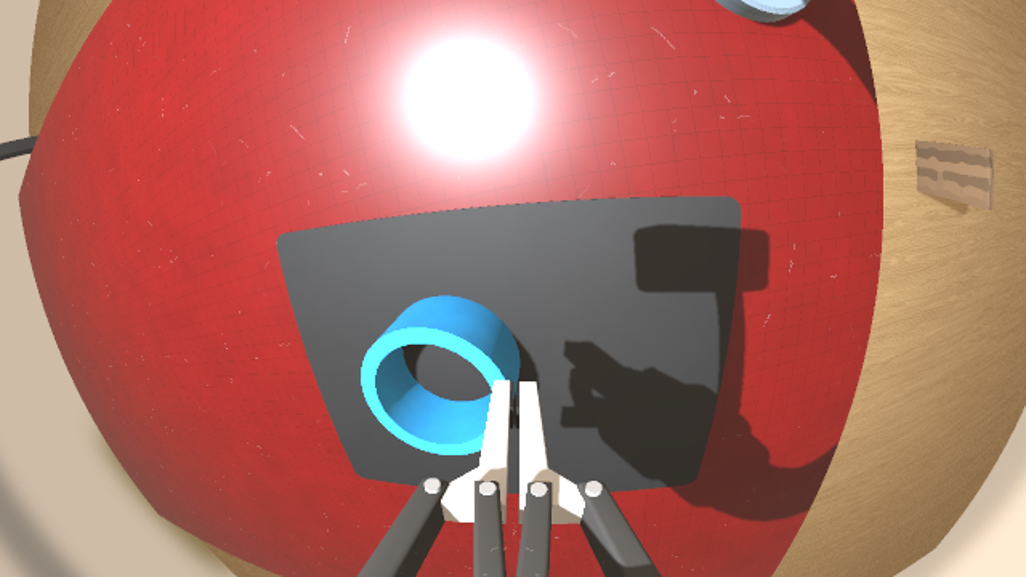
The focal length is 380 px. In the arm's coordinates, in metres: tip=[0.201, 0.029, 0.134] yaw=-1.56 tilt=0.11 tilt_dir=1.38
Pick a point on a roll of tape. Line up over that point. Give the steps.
Roll of tape: at (419, 404)
Where the gripper would land: (532, 299)
Error right in the picture: about -0.077 m
Error up in the picture: about -0.079 m
Picture right, in the arm's axes = (cos(yaw), sin(yaw)) = (cos(-1.56), sin(-1.56)) = (0.011, -1.000)
Picture up, in the arm's axes = (-sin(yaw), cos(yaw)) = (1.000, 0.011)
Move = error right * picture right + error up * picture up = -0.077 * (0.011, -1.000) + (-0.079) * (1.000, 0.011) = (-0.080, 0.076) m
Goal = tip + move = (0.201, 0.029) + (-0.080, 0.076) = (0.121, 0.105) m
Length of the move = sqrt((-0.080)^2 + 0.076^2) = 0.110 m
Lined up to begin with (within 0.02 m)? 0.110 >= 0.02, so no
